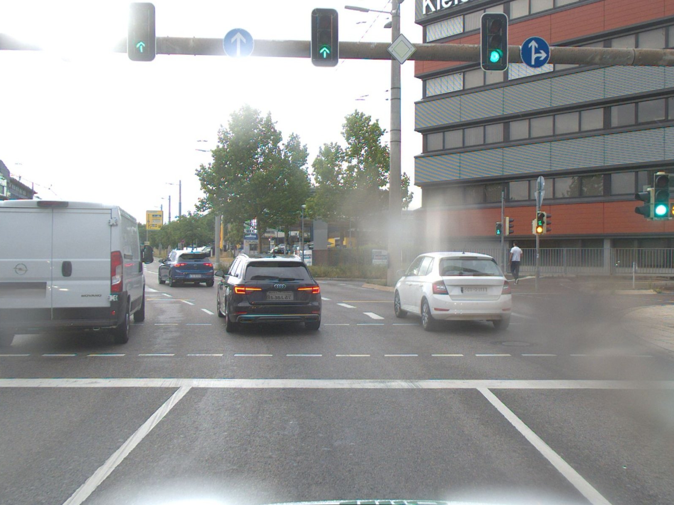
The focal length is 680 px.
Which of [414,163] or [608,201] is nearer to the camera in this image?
[608,201]

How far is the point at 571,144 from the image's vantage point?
141 feet

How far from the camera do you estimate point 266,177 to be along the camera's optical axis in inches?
1666

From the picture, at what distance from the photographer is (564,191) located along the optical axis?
43903mm

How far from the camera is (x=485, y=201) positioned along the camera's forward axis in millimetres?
48170

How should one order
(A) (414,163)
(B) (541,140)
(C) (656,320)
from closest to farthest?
(C) (656,320)
(B) (541,140)
(A) (414,163)

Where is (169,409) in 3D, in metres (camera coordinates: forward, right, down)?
(6.66, -1.62, 1.45)

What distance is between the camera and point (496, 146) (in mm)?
46919

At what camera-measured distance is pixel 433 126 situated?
50.7 meters

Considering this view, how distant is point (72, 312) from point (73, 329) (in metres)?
0.25

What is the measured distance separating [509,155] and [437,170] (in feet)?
20.6

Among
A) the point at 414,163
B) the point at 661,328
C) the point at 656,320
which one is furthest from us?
the point at 414,163

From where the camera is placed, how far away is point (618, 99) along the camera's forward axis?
40.9 metres

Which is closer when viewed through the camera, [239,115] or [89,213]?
[89,213]

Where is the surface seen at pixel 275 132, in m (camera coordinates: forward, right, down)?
(44.84, -4.05, -7.52)

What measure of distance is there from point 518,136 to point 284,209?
1685 centimetres

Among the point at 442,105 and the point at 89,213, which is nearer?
the point at 89,213

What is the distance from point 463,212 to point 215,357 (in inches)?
1608

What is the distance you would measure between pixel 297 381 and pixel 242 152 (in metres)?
37.6

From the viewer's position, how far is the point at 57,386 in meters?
7.76

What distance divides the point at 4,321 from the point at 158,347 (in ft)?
7.36

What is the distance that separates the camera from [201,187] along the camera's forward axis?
149 ft

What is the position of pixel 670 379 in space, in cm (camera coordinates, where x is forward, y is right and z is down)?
(802, 399, 145)
